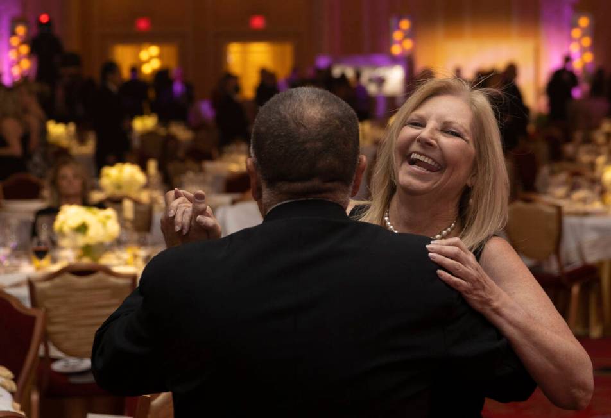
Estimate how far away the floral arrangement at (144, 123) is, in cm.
1506.2
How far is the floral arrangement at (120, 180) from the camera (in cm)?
764.1
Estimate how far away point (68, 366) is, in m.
4.512
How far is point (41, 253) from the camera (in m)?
5.176
